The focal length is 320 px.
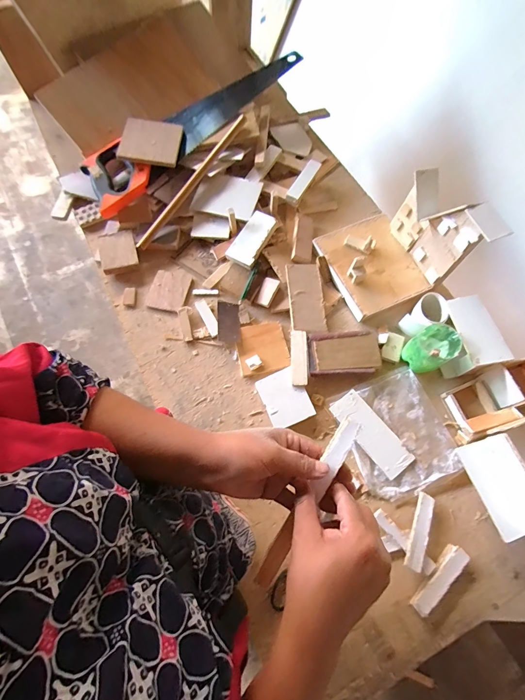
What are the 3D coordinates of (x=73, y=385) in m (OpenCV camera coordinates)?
(-0.186, 0.034, 0.318)

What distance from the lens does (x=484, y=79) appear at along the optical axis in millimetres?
741

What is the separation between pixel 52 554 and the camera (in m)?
0.183

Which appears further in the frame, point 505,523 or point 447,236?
point 447,236

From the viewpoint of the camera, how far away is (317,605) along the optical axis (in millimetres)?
246

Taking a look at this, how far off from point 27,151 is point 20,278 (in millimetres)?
630

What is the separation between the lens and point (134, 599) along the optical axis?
21.5 centimetres

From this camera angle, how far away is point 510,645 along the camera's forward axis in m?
1.128

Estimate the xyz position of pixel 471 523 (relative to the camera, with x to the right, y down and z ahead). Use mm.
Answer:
(284, 236, 441)

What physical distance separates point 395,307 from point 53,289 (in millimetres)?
1425

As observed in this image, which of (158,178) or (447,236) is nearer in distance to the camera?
(447,236)

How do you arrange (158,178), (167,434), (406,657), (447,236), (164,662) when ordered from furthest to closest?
(158,178) → (447,236) → (406,657) → (167,434) → (164,662)

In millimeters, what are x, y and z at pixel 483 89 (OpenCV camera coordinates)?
(509, -599, 746)

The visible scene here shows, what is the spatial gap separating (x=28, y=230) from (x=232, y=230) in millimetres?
1384

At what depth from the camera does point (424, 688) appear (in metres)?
0.987

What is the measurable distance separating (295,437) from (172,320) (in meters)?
0.296

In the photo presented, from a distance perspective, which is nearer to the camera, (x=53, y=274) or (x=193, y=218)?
(x=193, y=218)

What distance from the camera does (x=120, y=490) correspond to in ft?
0.819

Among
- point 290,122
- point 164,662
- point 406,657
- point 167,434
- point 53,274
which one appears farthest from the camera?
point 53,274

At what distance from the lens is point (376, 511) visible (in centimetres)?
43.6

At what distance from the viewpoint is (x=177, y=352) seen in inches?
20.19

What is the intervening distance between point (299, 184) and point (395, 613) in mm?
669

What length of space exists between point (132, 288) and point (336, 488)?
44.1 cm
